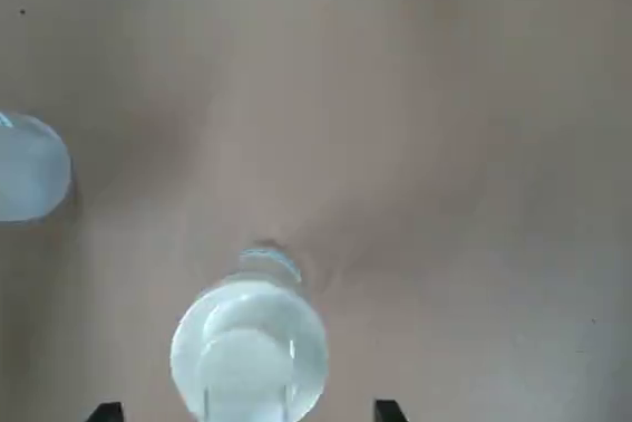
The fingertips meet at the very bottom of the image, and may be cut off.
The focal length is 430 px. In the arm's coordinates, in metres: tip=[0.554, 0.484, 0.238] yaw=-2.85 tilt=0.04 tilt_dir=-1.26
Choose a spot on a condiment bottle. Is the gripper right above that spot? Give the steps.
Condiment bottle: pixel (248, 363)
Where the gripper would land: (254, 395)
Offset right in the image ≈ -0.003 m
Offset up in the image ≈ 0.012 m
Image right, in the arm's axes = (cos(yaw), sin(yaw)) = (cos(-2.85), sin(-2.85)) = (-0.958, -0.287)
Image up, in the arm's axes = (-sin(yaw), cos(yaw)) = (0.287, -0.958)
Move = offset right * image right + offset up * image up = -0.003 * (-0.958, -0.287) + 0.012 * (0.287, -0.958) = (0.006, -0.011) m
Goal = tip + move = (0.554, 0.484) + (0.006, -0.011) = (0.560, 0.473) m
Distance to move = sqrt(0.006^2 + (-0.011)^2) = 0.013 m
Lined up (within 0.02 m)? 0.013 < 0.02, so yes
